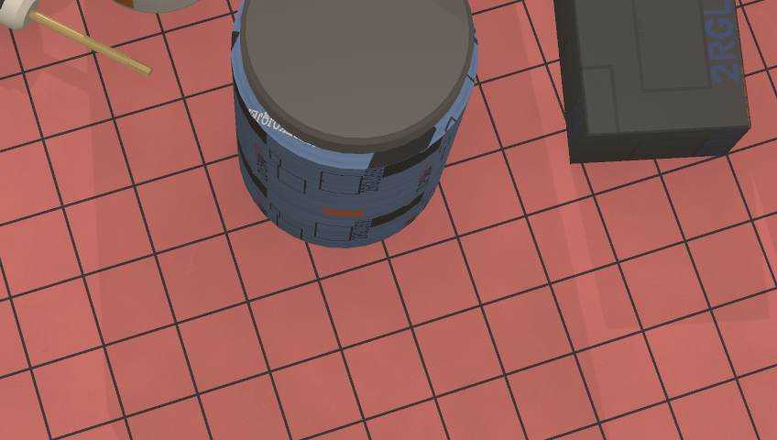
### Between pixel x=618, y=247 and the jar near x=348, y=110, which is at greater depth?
pixel x=618, y=247

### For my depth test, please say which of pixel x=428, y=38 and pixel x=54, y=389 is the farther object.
pixel x=54, y=389

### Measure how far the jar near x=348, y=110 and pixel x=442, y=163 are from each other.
0.092 metres

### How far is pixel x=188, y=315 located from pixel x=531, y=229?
0.151 metres

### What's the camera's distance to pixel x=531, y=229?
0.746 metres

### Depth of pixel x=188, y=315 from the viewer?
0.727 metres

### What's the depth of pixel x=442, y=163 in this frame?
0.678 metres

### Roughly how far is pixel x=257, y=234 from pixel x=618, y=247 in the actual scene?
0.155 metres

